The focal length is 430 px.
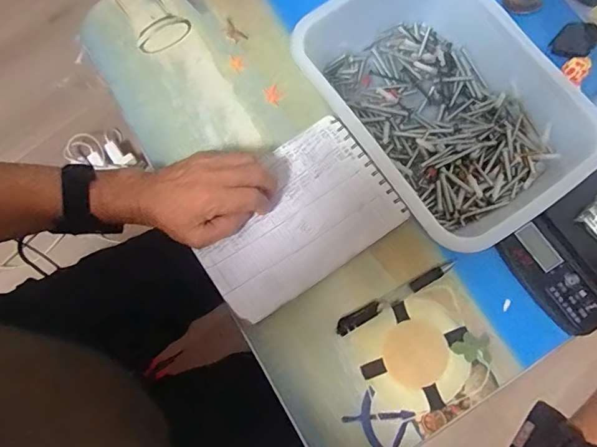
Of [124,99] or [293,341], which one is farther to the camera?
[124,99]

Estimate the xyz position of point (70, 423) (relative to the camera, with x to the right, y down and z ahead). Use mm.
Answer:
(-177, 155, 335)

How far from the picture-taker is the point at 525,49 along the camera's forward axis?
0.450m

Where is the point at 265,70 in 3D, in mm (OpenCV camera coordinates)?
(-38, -176, 496)

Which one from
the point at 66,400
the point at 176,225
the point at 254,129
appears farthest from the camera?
the point at 254,129

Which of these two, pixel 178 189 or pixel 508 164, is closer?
pixel 178 189

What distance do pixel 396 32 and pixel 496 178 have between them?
20.5 cm

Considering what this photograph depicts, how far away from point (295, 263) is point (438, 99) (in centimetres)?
24.5

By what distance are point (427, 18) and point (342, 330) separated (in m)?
0.367

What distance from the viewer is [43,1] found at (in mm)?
1070

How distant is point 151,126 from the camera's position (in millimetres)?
481

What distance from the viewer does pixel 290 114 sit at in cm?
48.0

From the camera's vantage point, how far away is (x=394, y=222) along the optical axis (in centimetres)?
44.4

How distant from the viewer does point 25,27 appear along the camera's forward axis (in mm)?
1058

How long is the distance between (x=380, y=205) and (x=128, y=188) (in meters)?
0.251

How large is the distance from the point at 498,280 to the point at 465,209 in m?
0.079

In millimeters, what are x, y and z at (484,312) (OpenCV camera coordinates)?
(188, 90, 436)

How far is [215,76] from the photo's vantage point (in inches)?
19.31

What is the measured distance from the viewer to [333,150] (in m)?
0.468

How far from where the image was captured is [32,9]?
41.91 inches

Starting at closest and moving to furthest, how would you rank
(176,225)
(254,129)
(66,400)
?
(66,400), (176,225), (254,129)

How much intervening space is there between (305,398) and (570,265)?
0.952 ft

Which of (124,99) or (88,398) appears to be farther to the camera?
(124,99)
